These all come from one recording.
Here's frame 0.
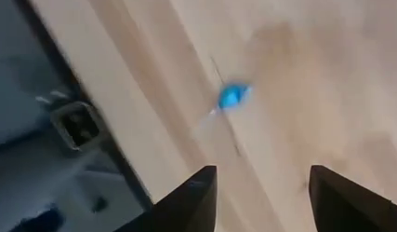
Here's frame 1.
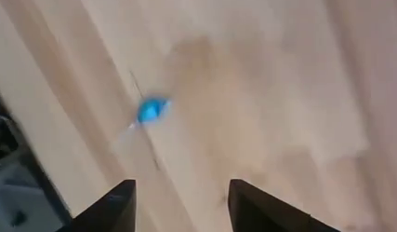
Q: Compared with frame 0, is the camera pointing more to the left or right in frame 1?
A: Right.
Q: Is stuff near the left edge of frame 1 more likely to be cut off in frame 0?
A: No.
